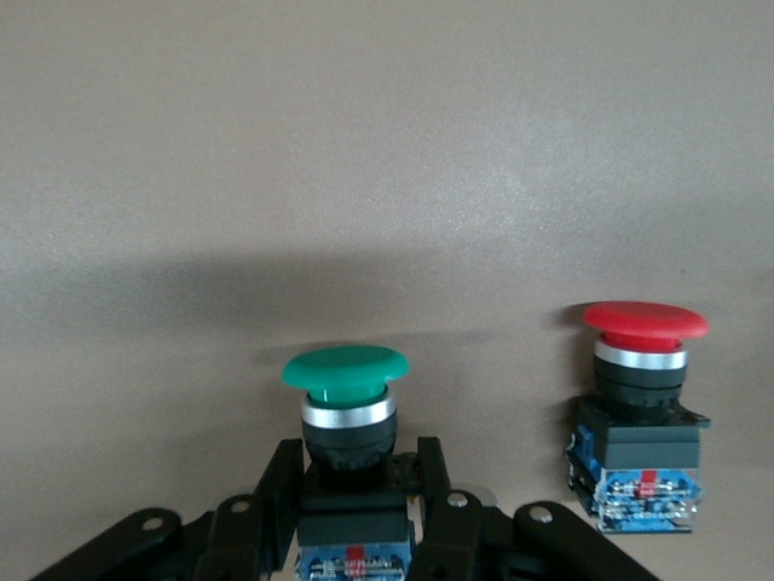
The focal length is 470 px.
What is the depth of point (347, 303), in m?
0.176
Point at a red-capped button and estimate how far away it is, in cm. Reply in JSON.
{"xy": [642, 400], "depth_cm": 15.7}
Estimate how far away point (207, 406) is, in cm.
17.9
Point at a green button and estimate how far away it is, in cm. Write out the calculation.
Pixel: (347, 375)
Edge pixels: (282, 374), (405, 374)
Span in the image = 405 - 282 = 123 px
Physical span ~ 3.8 cm
Distance from the camera = focal length * physical span / span in the image = 470 * 3.8 / 123 = 14.5 cm
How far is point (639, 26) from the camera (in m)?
0.166
